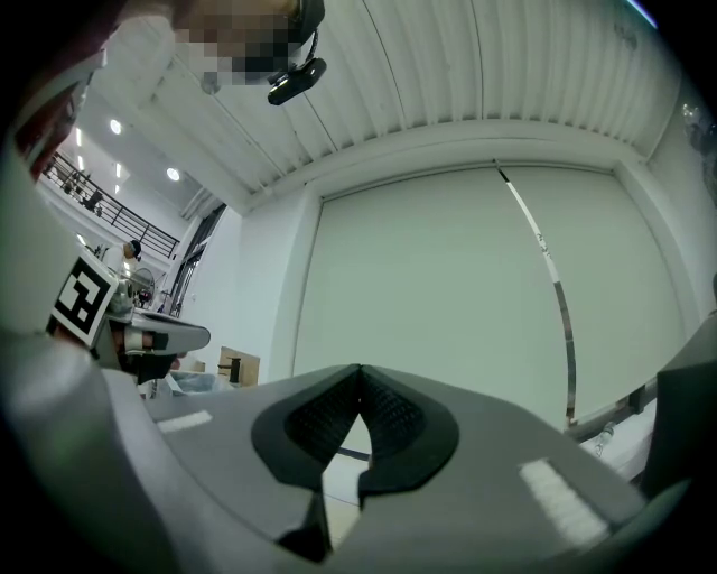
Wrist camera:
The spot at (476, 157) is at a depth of 1.122 meters.
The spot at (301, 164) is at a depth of 1.585 meters.
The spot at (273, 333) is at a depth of 1.000 meters.
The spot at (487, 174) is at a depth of 1.093 meters.
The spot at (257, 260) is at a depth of 1.395 meters.
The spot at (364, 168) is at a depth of 1.395 meters.
